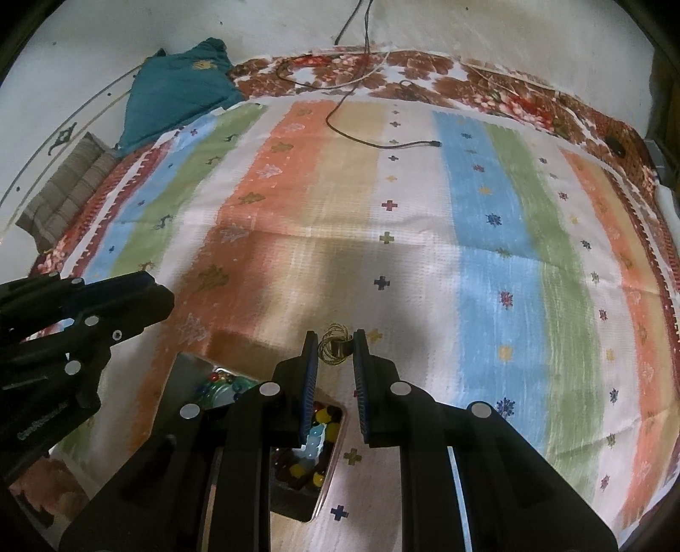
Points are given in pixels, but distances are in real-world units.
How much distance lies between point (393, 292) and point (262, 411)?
0.212 metres

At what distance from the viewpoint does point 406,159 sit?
1.226 feet

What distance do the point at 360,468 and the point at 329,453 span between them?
0.062 metres

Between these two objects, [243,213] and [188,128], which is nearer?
[243,213]

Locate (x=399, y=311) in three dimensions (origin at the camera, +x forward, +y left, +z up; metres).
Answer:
(0.252, -0.059, -0.033)

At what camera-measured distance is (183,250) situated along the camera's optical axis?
12.20 inches

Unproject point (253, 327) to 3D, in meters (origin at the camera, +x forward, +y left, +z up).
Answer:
(0.254, 0.088, -0.051)

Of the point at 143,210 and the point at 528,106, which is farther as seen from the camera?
the point at 528,106

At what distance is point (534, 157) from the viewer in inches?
15.23

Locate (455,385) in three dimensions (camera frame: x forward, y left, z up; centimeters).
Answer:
(20.9, -10.6, -9.8)

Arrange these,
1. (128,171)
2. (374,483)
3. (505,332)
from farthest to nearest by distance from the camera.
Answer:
(128,171)
(505,332)
(374,483)

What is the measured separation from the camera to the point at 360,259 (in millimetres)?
286

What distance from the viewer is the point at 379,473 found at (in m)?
0.174

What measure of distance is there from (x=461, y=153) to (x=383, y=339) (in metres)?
0.352

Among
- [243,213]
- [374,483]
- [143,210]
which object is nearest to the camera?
[374,483]

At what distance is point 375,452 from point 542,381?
0.609ft

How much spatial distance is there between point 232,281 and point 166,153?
1.519ft

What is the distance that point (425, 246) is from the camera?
0.931 feet

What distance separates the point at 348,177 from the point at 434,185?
12.4 cm

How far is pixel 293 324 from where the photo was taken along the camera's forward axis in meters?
0.255

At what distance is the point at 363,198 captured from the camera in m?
0.334

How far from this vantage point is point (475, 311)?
0.243m

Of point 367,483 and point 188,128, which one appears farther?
point 188,128
